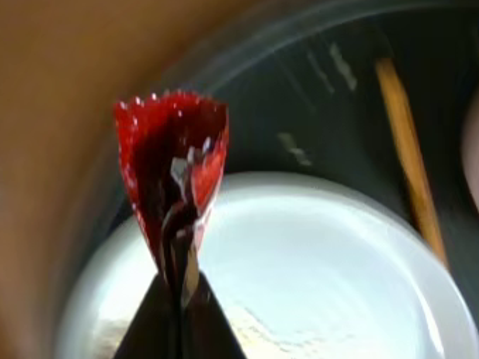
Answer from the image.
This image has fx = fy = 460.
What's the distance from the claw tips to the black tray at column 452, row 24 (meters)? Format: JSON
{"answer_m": 0.185}
